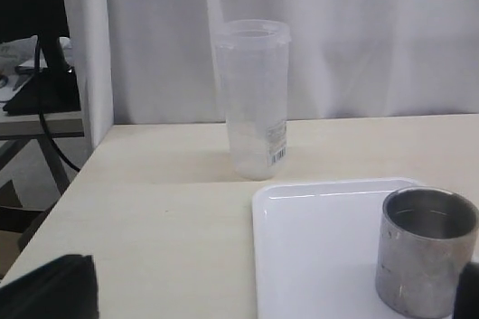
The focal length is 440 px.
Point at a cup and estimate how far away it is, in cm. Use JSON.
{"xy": [427, 252], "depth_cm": 31.9}
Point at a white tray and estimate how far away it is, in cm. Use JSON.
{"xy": [319, 302], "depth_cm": 36.3}
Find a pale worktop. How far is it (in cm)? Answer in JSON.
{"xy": [166, 266], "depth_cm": 40.7}
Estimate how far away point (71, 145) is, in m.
0.77
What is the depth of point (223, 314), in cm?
35.5
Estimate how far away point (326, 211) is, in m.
0.47
